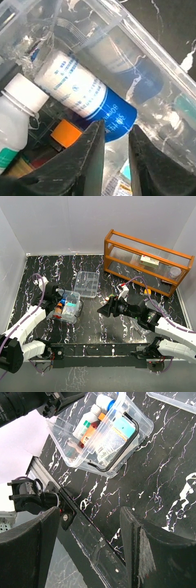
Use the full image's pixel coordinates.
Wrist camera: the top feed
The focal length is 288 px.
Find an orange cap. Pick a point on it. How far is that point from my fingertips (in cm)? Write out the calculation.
Where the fingertips would meet: at (115, 131), depth ≈ 14.9 cm
Orange cap: at (66, 132), depth ≈ 21.0 cm
Forward = object depth − fingertip depth = 21.0 − 14.9 = 6.1 cm
Right of the fingertips ≈ -3.7 cm
Down from the fingertips ≈ 0.9 cm
Straight-line distance = √(forward² + right² + down²) = √(6.1² + (-3.7)² + 0.9²) = 7.2 cm
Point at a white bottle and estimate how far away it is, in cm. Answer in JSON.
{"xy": [81, 89], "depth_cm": 21.1}
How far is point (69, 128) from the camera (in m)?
0.21
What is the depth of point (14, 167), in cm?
20.3
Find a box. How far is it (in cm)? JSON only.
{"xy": [131, 34], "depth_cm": 13.1}
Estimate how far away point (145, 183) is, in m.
0.08
